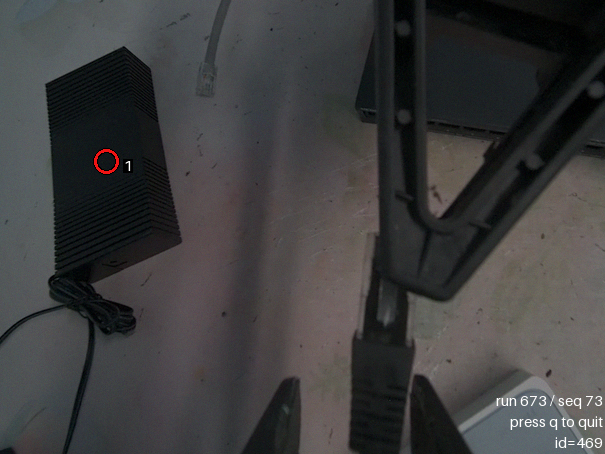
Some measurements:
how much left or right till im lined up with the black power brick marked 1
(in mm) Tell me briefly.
157 millimetres left, roughly.
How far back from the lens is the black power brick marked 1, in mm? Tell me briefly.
Estimated at 236 millimetres.
